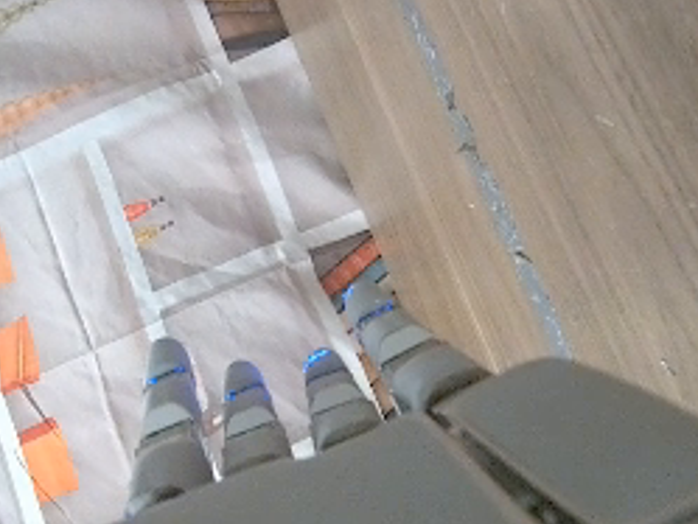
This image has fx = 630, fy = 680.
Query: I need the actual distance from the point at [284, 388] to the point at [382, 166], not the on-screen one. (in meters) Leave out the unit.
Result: 0.192
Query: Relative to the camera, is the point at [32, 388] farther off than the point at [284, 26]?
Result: no
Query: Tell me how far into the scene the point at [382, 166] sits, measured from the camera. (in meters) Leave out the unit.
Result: 0.499
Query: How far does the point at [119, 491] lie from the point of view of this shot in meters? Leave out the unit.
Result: 0.512
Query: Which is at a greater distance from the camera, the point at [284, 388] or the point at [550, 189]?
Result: point at [284, 388]
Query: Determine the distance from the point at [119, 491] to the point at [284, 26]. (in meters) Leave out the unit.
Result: 0.441
